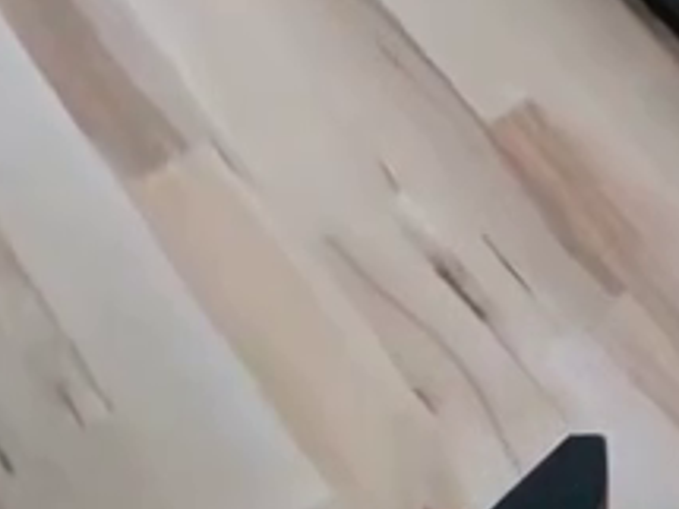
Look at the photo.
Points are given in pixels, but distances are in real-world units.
distance from the spot at (184,343) to the spot at (661,368)? Answer: Approximately 17.1 cm.
Depth of the spot at (468,184) from the viewer? Answer: Approximately 40.9 cm.
Identify whichever of the spot at (367,7) and the spot at (184,343) lies farther from the camera. Answer: The spot at (367,7).
